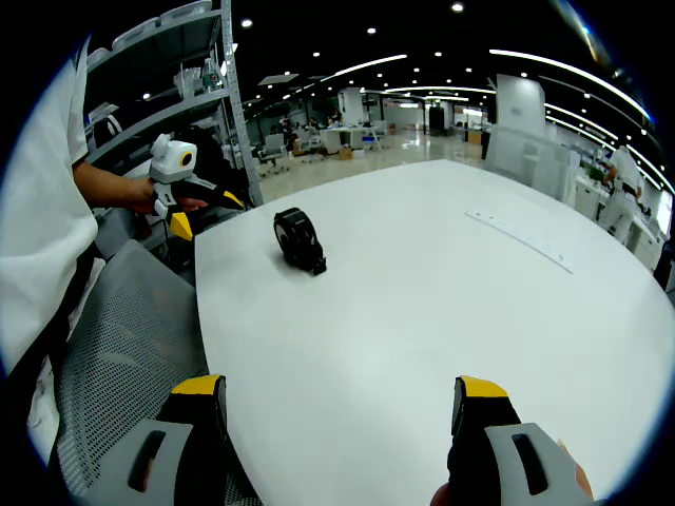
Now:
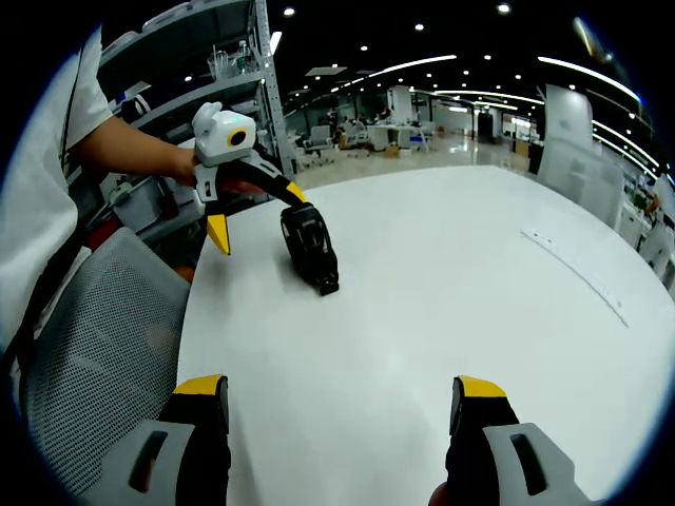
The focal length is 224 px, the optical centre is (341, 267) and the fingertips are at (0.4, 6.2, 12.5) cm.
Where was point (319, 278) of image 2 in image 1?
[310, 264]
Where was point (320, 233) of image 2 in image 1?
[309, 229]
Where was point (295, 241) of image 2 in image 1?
[290, 237]
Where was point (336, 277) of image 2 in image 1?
[324, 262]
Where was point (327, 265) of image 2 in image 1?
[315, 253]
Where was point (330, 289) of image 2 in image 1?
[319, 271]
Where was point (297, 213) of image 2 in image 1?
[289, 216]
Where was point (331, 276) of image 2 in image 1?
[320, 261]
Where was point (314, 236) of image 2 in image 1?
[306, 231]
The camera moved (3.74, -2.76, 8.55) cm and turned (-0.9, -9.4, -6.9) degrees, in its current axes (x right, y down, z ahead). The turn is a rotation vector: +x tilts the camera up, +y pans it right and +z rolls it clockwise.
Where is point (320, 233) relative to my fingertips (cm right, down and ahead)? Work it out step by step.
In image 1: (309, 229)
Lens distortion: small
With the camera's turn undone = (309, 229) rotated by (0.9, 9.4, 6.9) degrees = (351, 224)
Parallax in x = 351 - 320 = 31 px
Pixels from centre = 351 - 341 = 10 px
Depth = (focal length * move right - pixels from centre * move ahead) / parallax = (224 * 3.74 - 10 * 8.55) / 31 = (837.76 - 85.5) / 31 = 752.26 / 31 = 24.3 cm
Right of the camera = (x - centre x) * depth / focal length = (320 - 341) * 24.3 / 224 = -2.3 cm
Down from the camera = (y - centre y) * depth / focal length = (233 - 267) * 24.3 / 224 = -3.7 cm
Offset = (right, down, depth) - fingertips = (-2.3, -3.7, 24.3) - (0.4, 6.2, 12.5) = (-2.7, -9.9, 11.8) cm
Between the fingers? no
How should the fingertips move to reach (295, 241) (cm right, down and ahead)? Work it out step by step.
In image 1: (290, 237)
Lens distortion: small
With the camera's turn undone = (290, 237) rotated by (0.9, 9.4, 6.9) degrees = (331, 230)
Parallax in x = 331 - 295 = 36 px
Pixels from centre = 331 - 341 = -10 px
Depth = (focal length * move right - pixels from centre * move ahead) / parallax = (224 * 3.74 - (-10) * 8.55) / 36 = (837.76 - (-85.5)) / 36 = 923.26 / 36 = 25.6 cm
Right of the camera = (x - centre x) * depth / focal length = (295 - 341) * 25.6 / 224 = -5.3 cm
Down from the camera = (y - centre y) * depth / focal length = (241 - 267) * 25.6 / 224 = -3.0 cm
Offset = (right, down, depth) - fingertips = (-5.3, -3.0, 25.6) - (0.4, 6.2, 12.5) = (-5.7, -9.2, 13.1) cm
Between the fingers? no
